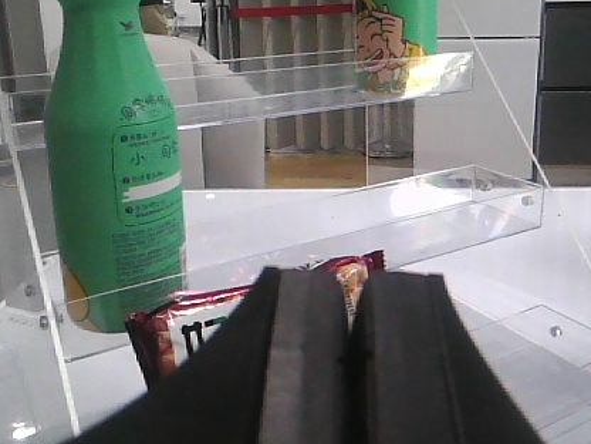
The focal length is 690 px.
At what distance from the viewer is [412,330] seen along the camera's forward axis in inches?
3.79

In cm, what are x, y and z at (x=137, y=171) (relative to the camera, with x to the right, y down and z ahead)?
(-7.8, -2.5, 35.4)

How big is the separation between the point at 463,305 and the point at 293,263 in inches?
10.32

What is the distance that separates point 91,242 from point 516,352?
332 millimetres

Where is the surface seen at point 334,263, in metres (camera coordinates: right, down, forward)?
(0.022, 0.023, 0.389)

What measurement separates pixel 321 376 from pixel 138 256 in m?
0.291

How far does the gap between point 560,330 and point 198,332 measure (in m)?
0.336

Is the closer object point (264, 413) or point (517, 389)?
point (264, 413)

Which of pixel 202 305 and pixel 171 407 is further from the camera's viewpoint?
pixel 202 305

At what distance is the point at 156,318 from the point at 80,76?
12.2 centimetres

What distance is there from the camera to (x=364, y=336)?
0.097 meters

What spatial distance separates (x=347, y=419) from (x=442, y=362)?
0.015 metres

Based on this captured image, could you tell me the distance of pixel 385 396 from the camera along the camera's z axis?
82 mm

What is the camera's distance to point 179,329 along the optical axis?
1.115ft

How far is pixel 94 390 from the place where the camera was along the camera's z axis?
20.52 inches

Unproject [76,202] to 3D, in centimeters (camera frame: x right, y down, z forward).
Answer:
(-10.9, -1.0, 35.9)

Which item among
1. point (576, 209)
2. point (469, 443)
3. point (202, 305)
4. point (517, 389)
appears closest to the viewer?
point (469, 443)

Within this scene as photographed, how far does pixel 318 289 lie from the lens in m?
0.109

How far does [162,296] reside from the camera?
369mm

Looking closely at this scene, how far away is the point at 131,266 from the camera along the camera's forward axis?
0.368 metres

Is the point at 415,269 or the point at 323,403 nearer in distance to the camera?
the point at 323,403

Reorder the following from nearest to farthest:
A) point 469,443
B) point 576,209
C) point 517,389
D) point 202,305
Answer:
point 469,443 < point 202,305 < point 517,389 < point 576,209

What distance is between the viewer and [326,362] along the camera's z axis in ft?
0.301
